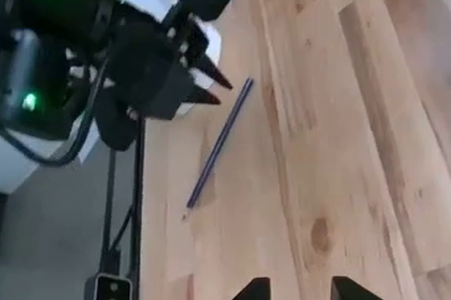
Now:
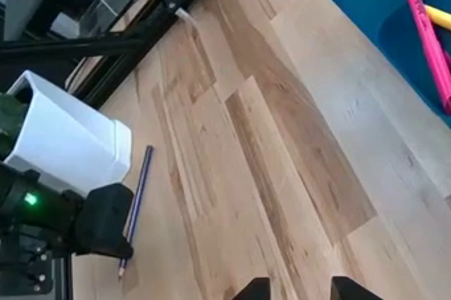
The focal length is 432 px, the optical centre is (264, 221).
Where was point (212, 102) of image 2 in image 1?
[322, 12]
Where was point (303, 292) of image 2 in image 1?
[410, 235]
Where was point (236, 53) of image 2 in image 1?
out of view
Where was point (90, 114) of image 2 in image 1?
hidden
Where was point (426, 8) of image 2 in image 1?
out of view
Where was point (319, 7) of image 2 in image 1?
out of view
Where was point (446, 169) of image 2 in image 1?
out of view
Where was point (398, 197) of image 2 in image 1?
out of view
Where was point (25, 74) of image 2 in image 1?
out of view
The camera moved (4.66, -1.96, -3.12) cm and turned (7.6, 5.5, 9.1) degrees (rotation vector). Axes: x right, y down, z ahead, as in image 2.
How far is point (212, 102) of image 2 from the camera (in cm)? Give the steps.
Match in image 1: (322, 12)
Lens distortion: small
Corrected for the turn = (322, 12) rotated by (-7.6, -5.5, -9.1) degrees = (251, 77)
Disparity in x = 251 - 212 = 39 px
Pixels from centre = 251 - 264 = -13 px
Depth = (focal length · move right - pixels from centre · move ahead) / disparity = (432 · 4.66 - (-13) · (-3.12)) / 39 = (2013.12 - 40.56) / 39 = 1972.56 / 39 = 50.6 cm
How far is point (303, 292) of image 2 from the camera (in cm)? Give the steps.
Match in image 1: (410, 235)
Lens distortion: small
Corrected for the turn = (410, 235) rotated by (-7.6, -5.5, -9.1) degrees = (371, 272)
Disparity in x = 371 - 303 = 68 px
Pixels from centre = 371 - 264 = 107 px
Depth = (focal length · move right - pixels from centre · move ahead) / disparity = (432 · 4.66 - 107 · (-3.12)) / 68 = (2013.12 - (-333.84)) / 68 = 2346.96 / 68 = 34.5 cm
